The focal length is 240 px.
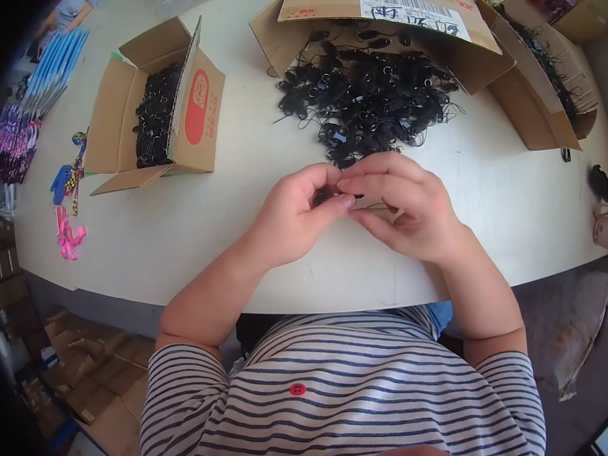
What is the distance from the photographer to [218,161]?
285 millimetres

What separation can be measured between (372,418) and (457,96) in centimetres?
38.7

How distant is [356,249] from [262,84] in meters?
0.25

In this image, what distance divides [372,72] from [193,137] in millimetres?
215

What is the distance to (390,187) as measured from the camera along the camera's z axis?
0.523 ft

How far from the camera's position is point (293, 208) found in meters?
0.20

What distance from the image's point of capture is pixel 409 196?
15.7 centimetres

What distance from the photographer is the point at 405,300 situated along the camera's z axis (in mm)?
276

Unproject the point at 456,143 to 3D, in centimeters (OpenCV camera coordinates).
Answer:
(19.3, -11.1, 24.0)

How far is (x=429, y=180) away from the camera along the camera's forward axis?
0.527ft

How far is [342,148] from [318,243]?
11.7cm

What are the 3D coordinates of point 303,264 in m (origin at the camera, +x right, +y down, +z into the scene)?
(-0.001, 0.045, 0.291)

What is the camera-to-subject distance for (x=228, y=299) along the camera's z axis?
23.3 cm

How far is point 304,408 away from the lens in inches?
6.04

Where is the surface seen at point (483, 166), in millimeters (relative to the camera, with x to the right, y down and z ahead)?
(235, -84, 237)

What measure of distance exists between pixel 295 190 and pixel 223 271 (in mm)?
104

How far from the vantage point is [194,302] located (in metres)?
0.24

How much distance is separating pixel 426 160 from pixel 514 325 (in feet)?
0.83
